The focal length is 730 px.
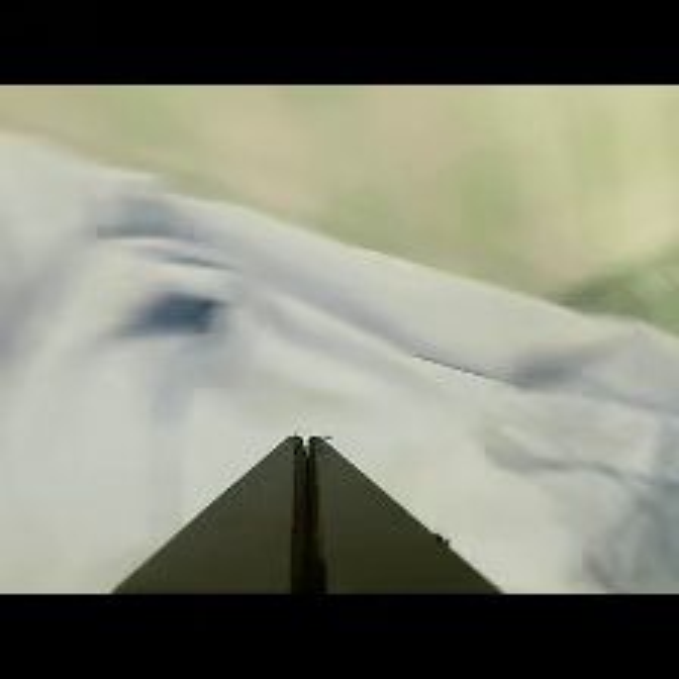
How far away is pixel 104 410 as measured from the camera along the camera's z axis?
29.7 cm

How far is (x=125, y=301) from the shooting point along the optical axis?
0.29m

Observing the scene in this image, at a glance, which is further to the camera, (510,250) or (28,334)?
(510,250)

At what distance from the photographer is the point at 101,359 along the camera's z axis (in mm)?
292

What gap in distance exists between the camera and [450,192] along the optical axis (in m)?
0.35

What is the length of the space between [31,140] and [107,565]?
17.3 centimetres

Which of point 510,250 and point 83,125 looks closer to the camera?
point 83,125

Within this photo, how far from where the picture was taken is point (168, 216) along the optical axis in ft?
0.95

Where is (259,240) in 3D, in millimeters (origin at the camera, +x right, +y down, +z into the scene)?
(-25, -47, 312)

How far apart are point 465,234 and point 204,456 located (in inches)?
6.63

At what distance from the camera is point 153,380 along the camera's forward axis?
304mm

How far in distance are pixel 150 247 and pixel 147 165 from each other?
0.03 meters

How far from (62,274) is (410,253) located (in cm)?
16.2

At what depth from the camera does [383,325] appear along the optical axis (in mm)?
350

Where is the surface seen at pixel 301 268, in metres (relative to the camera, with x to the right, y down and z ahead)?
(-0.007, -0.037, 0.325)

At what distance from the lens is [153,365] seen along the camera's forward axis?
0.992 feet

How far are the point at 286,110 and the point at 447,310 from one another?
0.422 feet

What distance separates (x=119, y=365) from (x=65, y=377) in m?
0.02

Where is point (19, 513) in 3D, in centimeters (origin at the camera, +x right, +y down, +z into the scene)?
(-11.7, 6.4, 28.7)

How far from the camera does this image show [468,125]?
1.153ft
